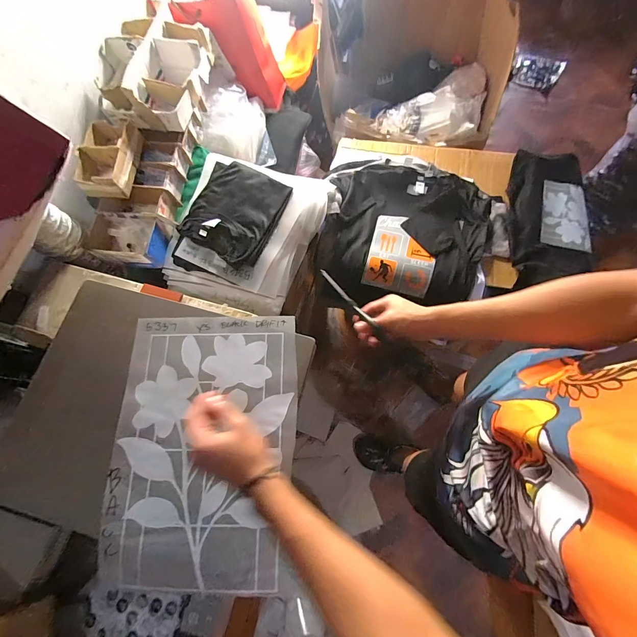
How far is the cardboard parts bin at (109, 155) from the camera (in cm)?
77.2
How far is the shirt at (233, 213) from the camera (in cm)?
79.6
